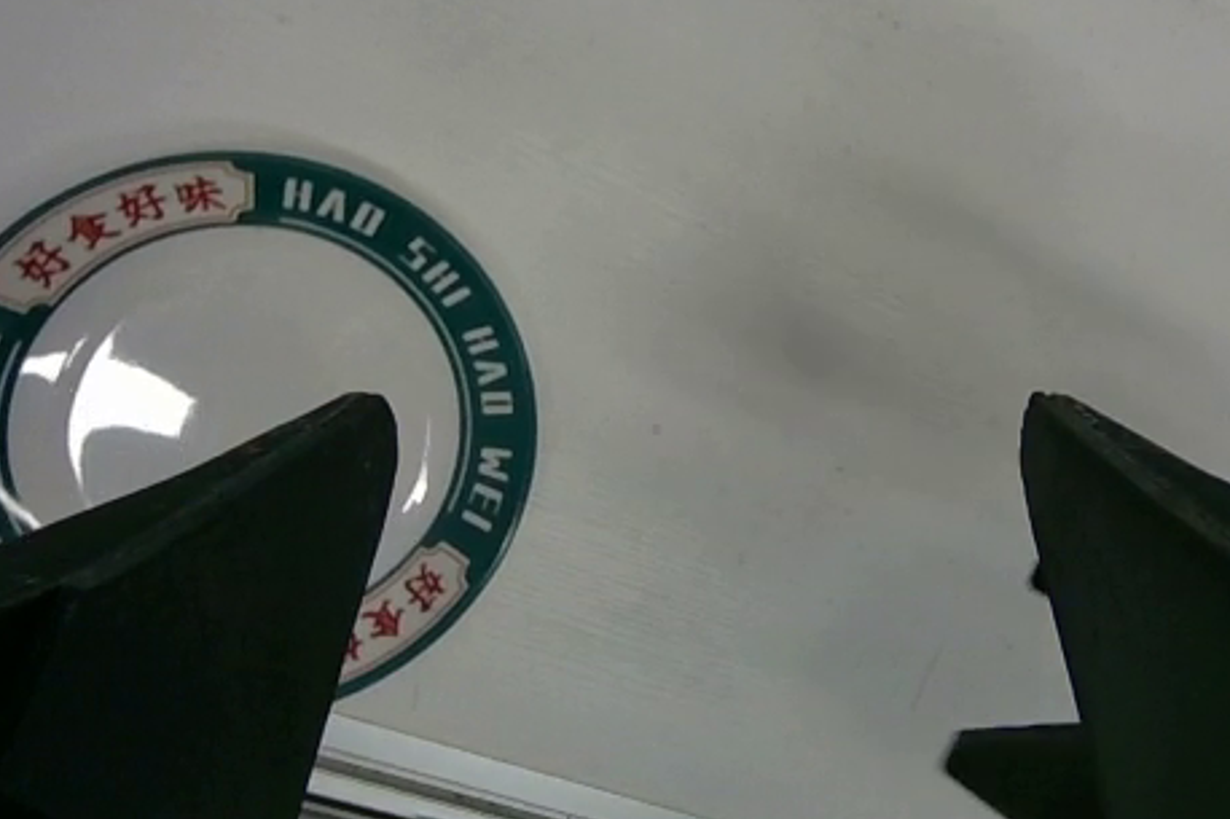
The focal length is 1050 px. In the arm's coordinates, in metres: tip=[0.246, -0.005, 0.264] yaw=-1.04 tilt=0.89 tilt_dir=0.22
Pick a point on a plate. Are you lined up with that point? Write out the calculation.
Plate: pixel (232, 315)
Spot straight below the gripper: (494, 312)
Gap right in the image ≈ -0.088 m
Gap up in the image ≈ 0.001 m
Image right, in the arm's axes = (cos(yaw), sin(yaw)) = (cos(-1.04), sin(-1.04)) = (0.506, -0.862)
Image up, in the arm's axes = (-sin(yaw), cos(yaw)) = (0.862, 0.506)
Move = gap right × image right + gap up × image up = -0.088 × (0.506, -0.862) + 0.001 × (0.862, 0.506) = (-0.044, 0.076) m
New position = tip + move = (0.246, -0.005) + (-0.044, 0.076) = (0.202, 0.071) m
Distance to move = √((-0.044)² + 0.076²) = 0.088 m
Lined up (within 0.02 m)? 0.088 ≥ 0.02, so no
